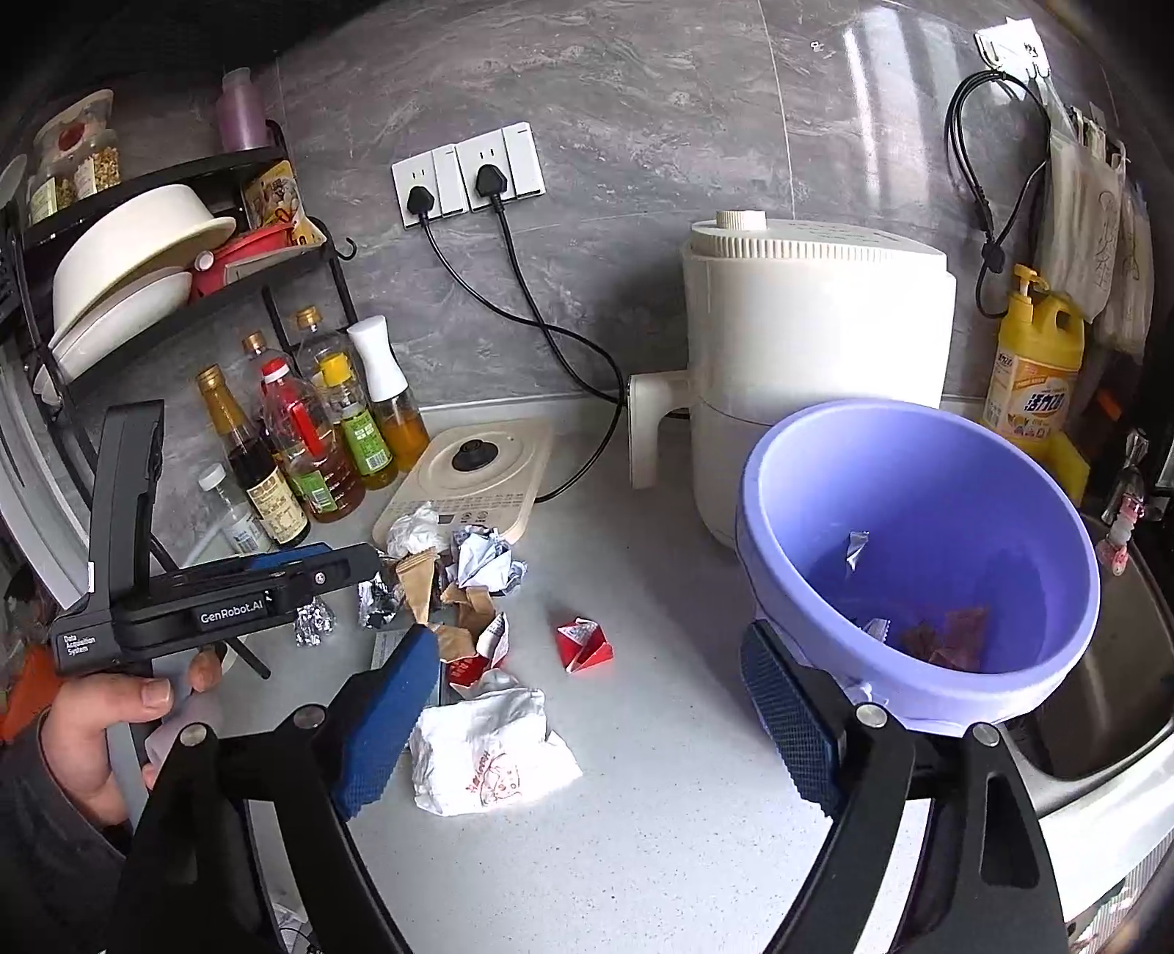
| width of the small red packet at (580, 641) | 3.7 cm. |
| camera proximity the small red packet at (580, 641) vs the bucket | The bucket. |
